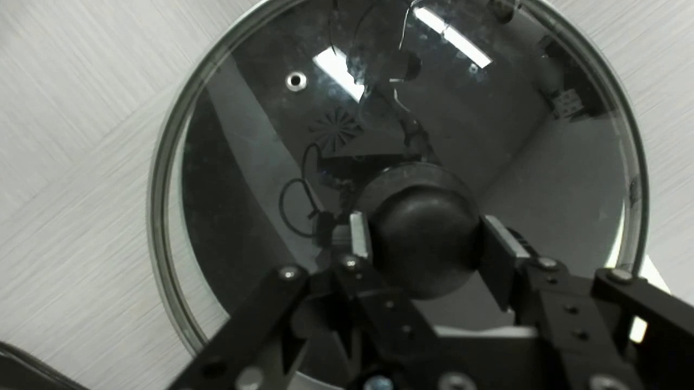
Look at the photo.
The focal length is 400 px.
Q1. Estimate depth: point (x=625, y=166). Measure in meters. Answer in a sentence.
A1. Point (x=625, y=166) has a depth from the camera of 0.215 meters.

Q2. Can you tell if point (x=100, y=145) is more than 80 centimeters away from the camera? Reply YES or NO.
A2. NO

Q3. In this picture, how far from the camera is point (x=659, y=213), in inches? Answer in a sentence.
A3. In this image, the depth of point (x=659, y=213) is roughly 13.1 inches.

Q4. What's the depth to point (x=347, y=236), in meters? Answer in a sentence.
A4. Looking through the camera, point (x=347, y=236) is about 0.163 meters away.

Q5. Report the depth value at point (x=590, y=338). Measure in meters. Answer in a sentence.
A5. The z-distance from the camera to point (x=590, y=338) is 0.087 meters.

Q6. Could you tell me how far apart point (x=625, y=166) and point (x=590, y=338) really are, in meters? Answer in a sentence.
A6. Point (x=625, y=166) and point (x=590, y=338) sit about 0.168 meters from each other.

